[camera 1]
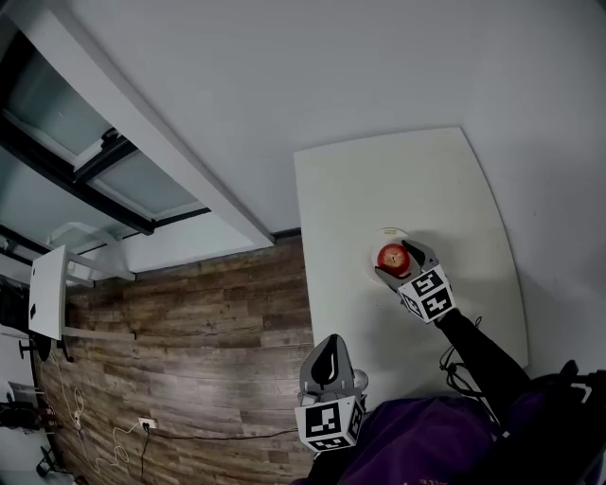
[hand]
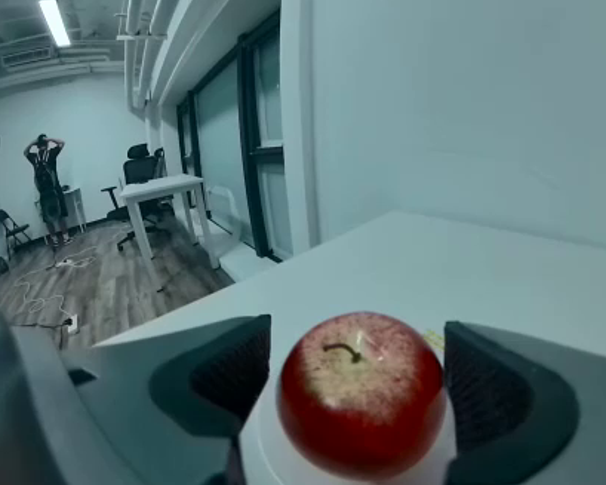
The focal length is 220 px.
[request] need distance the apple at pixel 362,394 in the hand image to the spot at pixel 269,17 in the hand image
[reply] 66.2 inches
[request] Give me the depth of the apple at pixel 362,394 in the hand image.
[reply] 2.6 inches
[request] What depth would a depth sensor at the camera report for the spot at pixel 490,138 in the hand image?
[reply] 11.6 inches
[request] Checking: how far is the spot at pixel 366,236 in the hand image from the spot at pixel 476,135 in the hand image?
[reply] 11.8 inches
